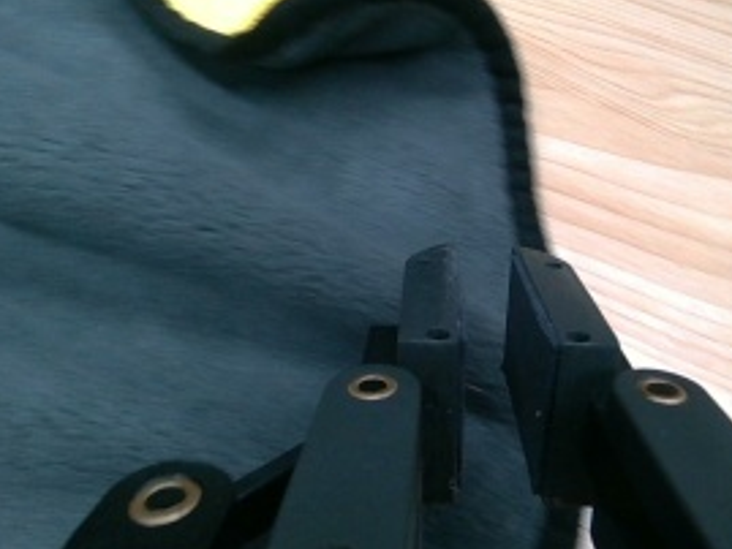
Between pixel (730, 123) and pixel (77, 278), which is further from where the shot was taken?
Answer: Pixel (730, 123)
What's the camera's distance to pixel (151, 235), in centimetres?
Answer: Approximately 12.7 cm
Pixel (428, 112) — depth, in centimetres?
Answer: Approximately 16.9 cm
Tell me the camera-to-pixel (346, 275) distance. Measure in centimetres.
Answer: Approximately 12.4 cm
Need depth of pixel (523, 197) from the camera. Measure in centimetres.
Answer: Approximately 15.8 cm
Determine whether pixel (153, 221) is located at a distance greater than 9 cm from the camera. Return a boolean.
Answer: True
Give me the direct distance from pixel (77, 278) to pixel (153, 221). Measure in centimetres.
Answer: Approximately 1.8 cm
